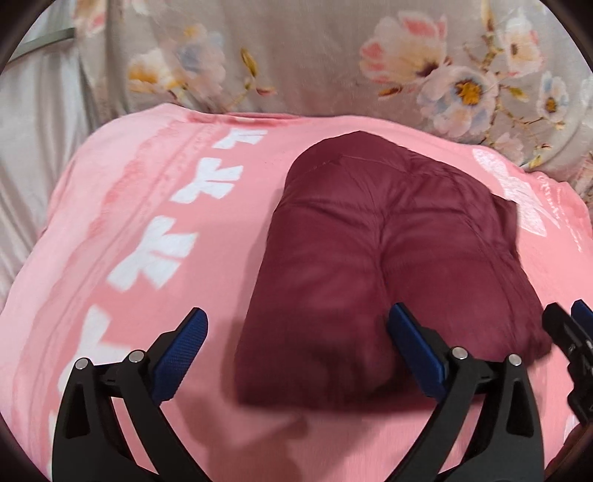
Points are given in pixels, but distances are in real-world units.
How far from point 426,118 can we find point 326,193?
0.418 meters

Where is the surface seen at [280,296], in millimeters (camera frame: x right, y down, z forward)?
(-9, 31, 125)

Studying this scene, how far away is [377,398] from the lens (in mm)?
90

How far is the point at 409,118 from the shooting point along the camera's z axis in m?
0.408

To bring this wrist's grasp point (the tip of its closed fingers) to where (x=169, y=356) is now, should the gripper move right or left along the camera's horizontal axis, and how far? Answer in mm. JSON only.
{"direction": "left", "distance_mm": 49}

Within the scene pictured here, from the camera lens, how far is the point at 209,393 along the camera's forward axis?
128mm

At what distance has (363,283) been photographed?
12.1cm

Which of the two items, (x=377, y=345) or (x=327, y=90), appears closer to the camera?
(x=377, y=345)

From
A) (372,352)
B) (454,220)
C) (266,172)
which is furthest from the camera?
(266,172)

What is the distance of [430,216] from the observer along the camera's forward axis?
0.154 metres

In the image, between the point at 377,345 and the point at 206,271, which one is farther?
the point at 206,271

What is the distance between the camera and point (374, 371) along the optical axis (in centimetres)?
9.3

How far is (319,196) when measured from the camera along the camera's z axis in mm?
174

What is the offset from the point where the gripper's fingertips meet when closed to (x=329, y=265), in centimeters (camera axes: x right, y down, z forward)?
(1.9, -2.0, 0.1)

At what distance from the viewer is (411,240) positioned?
14.0 centimetres

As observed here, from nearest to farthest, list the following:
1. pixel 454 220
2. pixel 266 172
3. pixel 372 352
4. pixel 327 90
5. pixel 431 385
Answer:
pixel 431 385, pixel 372 352, pixel 454 220, pixel 266 172, pixel 327 90

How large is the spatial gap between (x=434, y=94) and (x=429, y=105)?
31 millimetres

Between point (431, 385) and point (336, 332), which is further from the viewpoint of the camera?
point (336, 332)

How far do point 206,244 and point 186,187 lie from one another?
132 mm

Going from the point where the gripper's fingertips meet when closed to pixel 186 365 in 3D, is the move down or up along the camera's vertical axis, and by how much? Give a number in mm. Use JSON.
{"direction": "down", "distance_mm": 21}

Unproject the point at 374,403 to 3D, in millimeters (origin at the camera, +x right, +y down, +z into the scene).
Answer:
(40, 84, 90)

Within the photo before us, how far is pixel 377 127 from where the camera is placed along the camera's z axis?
0.396 m

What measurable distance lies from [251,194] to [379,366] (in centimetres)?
25.9

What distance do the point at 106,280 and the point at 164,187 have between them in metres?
0.178

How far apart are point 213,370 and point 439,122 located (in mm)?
588

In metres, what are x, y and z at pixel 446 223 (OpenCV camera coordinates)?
(0.114, -0.013, 0.146)

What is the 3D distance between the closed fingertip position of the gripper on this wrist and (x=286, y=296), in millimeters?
10
